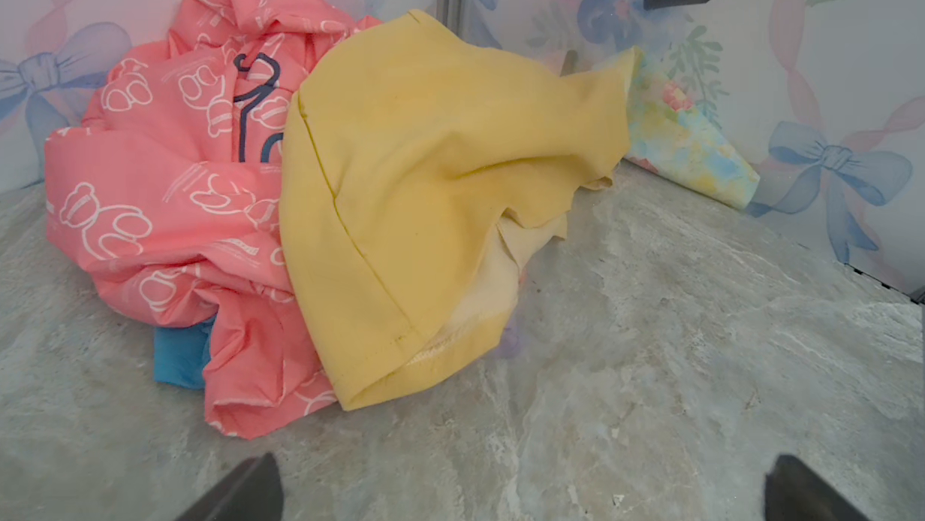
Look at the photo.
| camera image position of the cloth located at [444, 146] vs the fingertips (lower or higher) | Higher |
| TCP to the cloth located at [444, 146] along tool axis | 290 millimeters |
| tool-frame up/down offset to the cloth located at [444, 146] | 51 millimeters down |
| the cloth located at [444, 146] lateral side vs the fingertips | Left |
